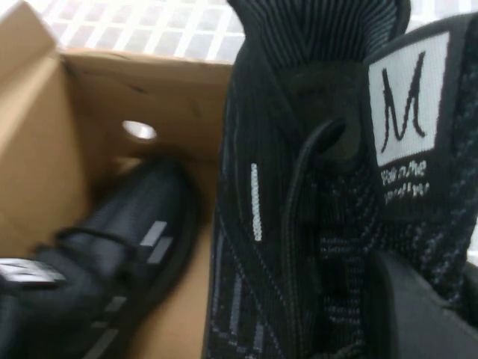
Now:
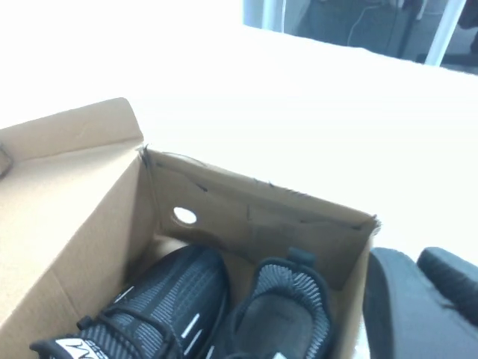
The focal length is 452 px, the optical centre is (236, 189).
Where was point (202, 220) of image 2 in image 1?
[155, 129]
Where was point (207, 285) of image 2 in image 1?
[166, 191]
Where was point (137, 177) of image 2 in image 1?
[65, 91]
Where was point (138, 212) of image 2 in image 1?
[82, 132]
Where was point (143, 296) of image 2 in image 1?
[100, 214]
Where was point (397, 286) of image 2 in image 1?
on the gripper
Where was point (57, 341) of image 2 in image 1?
out of view
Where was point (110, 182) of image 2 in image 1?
[30, 98]
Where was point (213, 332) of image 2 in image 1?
[182, 238]
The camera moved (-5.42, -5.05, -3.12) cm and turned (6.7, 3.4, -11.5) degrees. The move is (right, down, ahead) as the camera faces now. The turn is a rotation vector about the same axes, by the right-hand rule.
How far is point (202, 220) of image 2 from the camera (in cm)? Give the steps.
Match in image 1: (155, 129)
Lens distortion: small
Without the rotation = (155, 129) rotated by (-6.7, -3.4, 11.5) degrees = (137, 164)
Shift in x = 137 - 202 = -65 px
Pixels from centre = 137 - 236 = -99 px
Depth = (focal length × move right - pixels from centre × move ahead) / shift = (452 × (-5.42) - (-99) × (-3.12)) / (-65) = (-2449.84 - 308.88) / (-65) = -2758.72 / (-65) = 42.4 cm
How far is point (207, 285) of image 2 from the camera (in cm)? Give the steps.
Match in image 1: (166, 191)
Lens distortion: small
Without the rotation = (166, 191) rotated by (-6.7, -3.4, 11.5) degrees = (134, 227)
Shift in x = 134 - 207 = -73 px
Pixels from centre = 134 - 236 = -102 px
Depth = (focal length × move right - pixels from centre × move ahead) / shift = (452 × (-5.42) - (-102) × (-3.12)) / (-73) = (-2449.84 - 318.24) / (-73) = -2768.08 / (-73) = 37.9 cm
